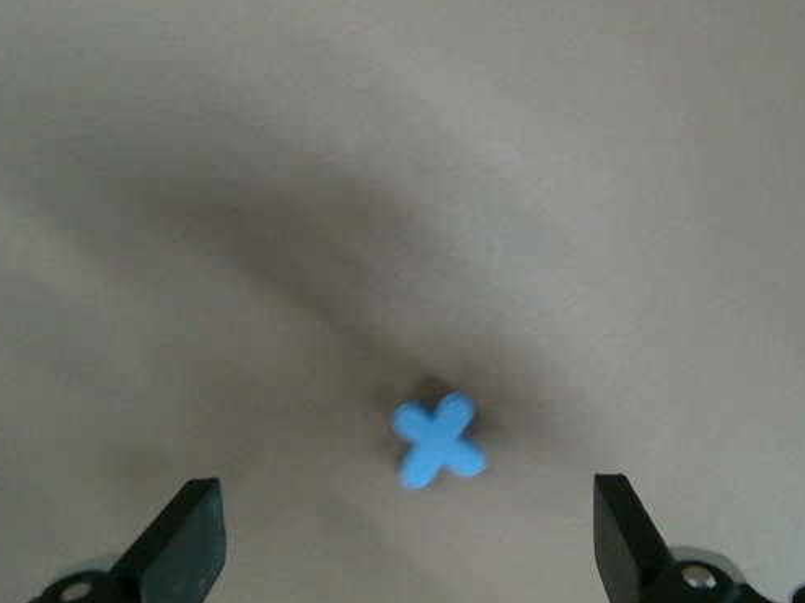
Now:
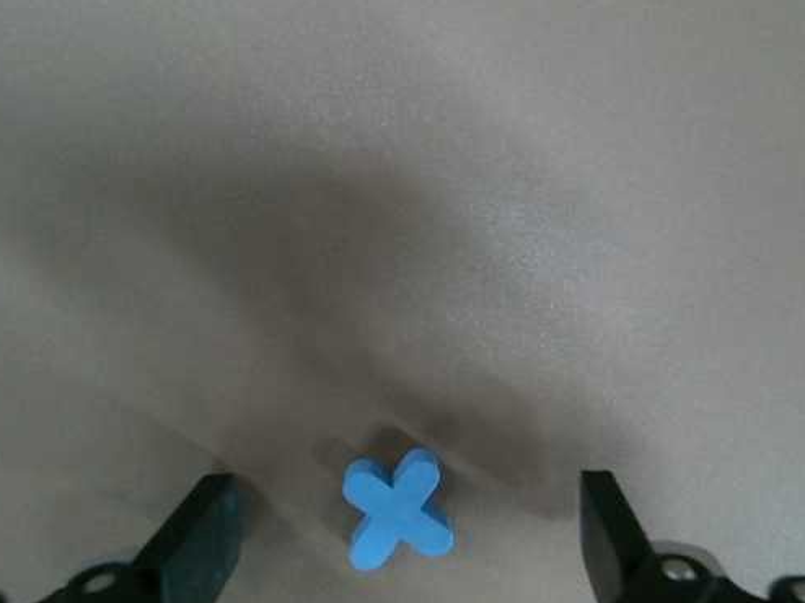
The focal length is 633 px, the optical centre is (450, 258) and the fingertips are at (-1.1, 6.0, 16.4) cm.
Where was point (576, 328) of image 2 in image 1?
[562, 318]
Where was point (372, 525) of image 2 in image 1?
[418, 453]
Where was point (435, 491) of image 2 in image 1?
[469, 425]
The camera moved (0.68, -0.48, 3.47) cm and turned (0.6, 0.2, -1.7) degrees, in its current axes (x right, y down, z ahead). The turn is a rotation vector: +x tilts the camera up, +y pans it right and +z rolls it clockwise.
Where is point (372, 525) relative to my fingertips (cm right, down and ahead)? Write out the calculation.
In image 1: (418, 453)
Lens distortion: small
Without the rotation = (418, 453) rotated by (-0.6, -0.2, 1.7) degrees = (410, 459)
Parallax in y = 459 − 525 = -66 px
Pixels from centre = 459 − 258 = 201 px
Depth = (focal length × move down − pixels from centre × move ahead) ÷ parallax = (633 × (-0.48) − 201 × 3.47) ÷ (-66) = (-303.84 − 697.47) ÷ (-66) = -1001.31 ÷ (-66) = 15.2 cm
Right of the camera = (x − centre x) × depth ÷ focal length = (372 − 450) × 15.2 ÷ 633 = -1.9 cm
Down from the camera = (y − centre y) × depth ÷ focal length = (525 − 258) × 15.2 ÷ 633 = 6.4 cm
From the fingertips = (right, down, depth) − fingertips = (-1.9, 6.4, 15.2) − (-1.1, 6.0, 16.4) = (-0.8, 0.4, -1.2) cm
Is that point where the fingertips would close? yes
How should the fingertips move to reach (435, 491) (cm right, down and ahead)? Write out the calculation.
In image 1: (469, 425)
Lens distortion: small
Without the rotation = (469, 425) rotated by (-0.6, -0.2, 1.7) degrees = (462, 433)
Parallax in y = 433 − 491 = -58 px
Pixels from centre = 433 − 258 = 175 px
Depth = (focal length × move down − pixels from centre × move ahead) ÷ parallax = (633 × (-0.48) − 175 × 3.47) ÷ (-58) = (-303.84 − 607.25) ÷ (-58) = -911.09 ÷ (-58) = 15.7 cm
Right of the camera = (x − centre x) × depth ÷ focal length = (435 − 450) × 15.7 ÷ 633 = -0.4 cm
Down from the camera = (y − centre y) × depth ÷ focal length = (491 − 258) × 15.7 ÷ 633 = 5.8 cm
From the fingertips = (right, down, depth) − fingertips = (-0.4, 5.8, 15.7) − (-1.1, 6.0, 16.4) = (0.7, -0.2, -0.7) cm
Is that point where the fingertips would close? yes
